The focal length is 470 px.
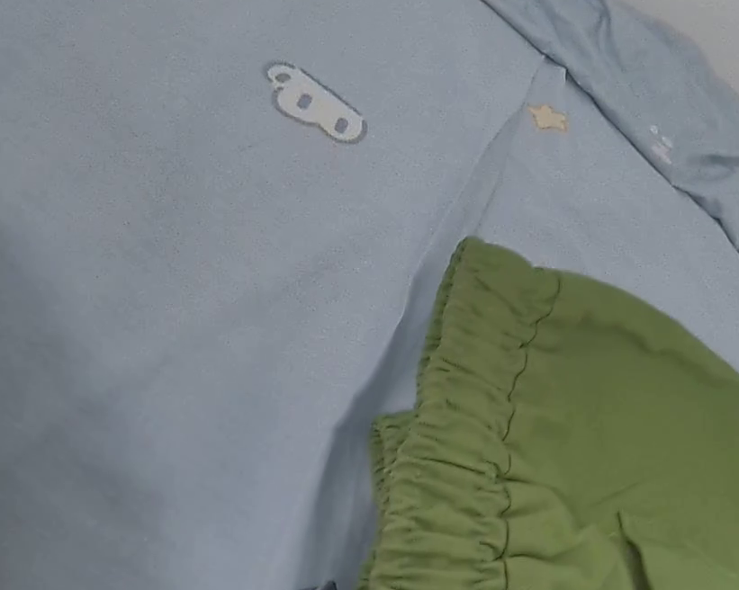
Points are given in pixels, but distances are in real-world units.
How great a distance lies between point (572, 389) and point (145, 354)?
0.419 feet

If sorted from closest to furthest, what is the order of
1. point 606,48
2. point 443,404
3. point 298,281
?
point 443,404
point 298,281
point 606,48

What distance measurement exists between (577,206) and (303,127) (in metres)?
0.173

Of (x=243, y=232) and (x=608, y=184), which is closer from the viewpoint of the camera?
(x=243, y=232)

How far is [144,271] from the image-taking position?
0.465 feet

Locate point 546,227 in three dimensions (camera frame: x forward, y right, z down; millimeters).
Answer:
(246, 95, -39)

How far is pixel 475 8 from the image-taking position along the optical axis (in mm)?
375

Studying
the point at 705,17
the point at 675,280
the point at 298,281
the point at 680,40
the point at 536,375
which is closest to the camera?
the point at 536,375

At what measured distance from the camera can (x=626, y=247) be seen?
0.281 m

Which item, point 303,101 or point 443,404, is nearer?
point 443,404

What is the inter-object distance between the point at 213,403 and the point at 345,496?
43 millimetres

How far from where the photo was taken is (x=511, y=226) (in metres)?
0.231

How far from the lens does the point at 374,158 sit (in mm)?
211

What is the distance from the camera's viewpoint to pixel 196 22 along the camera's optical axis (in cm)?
20.9

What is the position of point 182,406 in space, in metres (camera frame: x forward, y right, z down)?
(0.125, -0.050, 0.027)

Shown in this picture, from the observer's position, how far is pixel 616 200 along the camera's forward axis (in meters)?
0.312

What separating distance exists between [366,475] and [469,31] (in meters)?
0.334

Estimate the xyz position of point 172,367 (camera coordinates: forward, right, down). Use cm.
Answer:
(13.0, -5.4, 1.8)

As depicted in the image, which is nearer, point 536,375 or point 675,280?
point 536,375

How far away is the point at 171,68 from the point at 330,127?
70mm

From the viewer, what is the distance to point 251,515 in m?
0.115

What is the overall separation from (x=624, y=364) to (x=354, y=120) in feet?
0.525

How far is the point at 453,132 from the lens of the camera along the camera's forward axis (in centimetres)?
24.9
